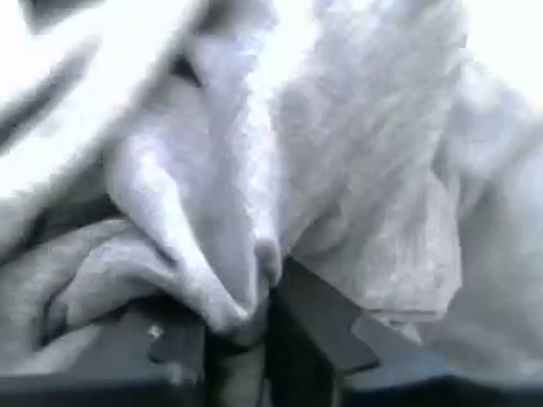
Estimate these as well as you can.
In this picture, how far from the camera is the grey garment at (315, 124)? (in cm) 9.8 centimeters
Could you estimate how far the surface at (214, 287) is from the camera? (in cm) 7.8 centimeters
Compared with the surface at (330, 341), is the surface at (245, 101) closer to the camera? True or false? false
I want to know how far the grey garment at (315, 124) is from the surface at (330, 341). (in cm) 4.3 centimeters
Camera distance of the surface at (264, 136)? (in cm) 9.0 centimeters
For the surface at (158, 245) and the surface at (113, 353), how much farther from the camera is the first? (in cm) 2.2 centimeters
